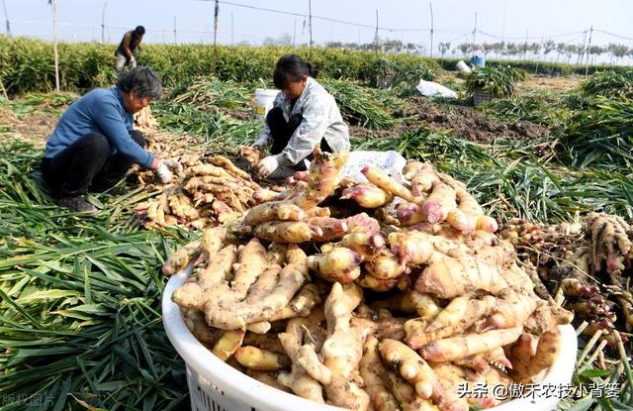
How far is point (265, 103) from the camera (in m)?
6.04
